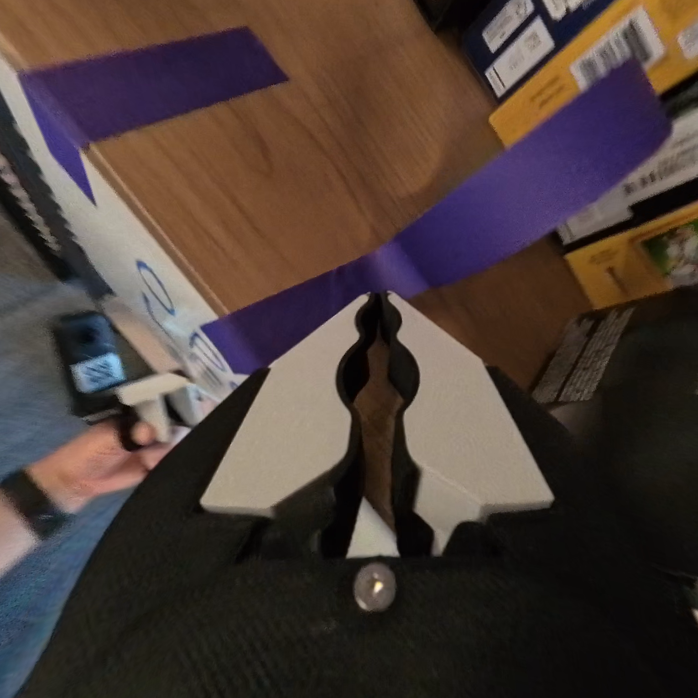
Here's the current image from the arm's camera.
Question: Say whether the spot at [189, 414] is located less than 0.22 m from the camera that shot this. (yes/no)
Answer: No

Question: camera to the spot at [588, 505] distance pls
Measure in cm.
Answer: 6.2 cm

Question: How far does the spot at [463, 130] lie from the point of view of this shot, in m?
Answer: 0.196 m

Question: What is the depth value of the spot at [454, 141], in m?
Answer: 0.192 m

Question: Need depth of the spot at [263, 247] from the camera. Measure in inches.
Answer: 5.4 in

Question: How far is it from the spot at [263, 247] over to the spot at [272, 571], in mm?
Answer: 109 mm

